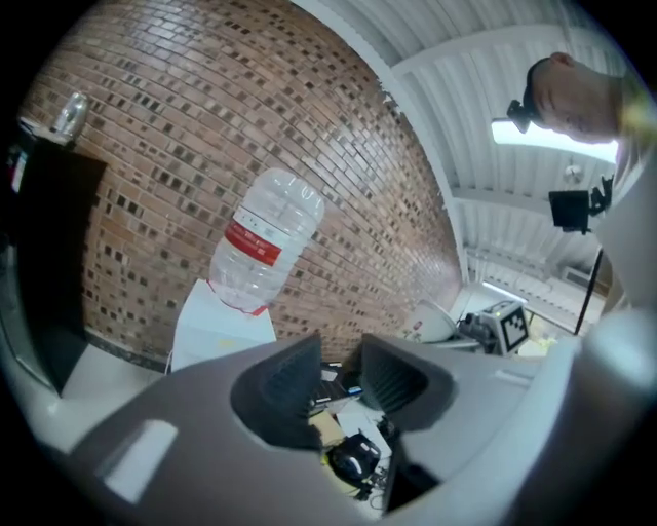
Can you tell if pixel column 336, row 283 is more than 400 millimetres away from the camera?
Yes
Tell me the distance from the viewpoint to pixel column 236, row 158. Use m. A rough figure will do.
It's roughly 0.53 metres from the lens.
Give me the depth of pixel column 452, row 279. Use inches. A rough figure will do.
109 inches from the camera.
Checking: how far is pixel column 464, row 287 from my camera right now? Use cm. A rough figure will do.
352 centimetres or so.
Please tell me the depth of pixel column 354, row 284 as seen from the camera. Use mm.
About 1165 millimetres.
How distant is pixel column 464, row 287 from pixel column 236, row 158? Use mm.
Estimated: 5132 millimetres.
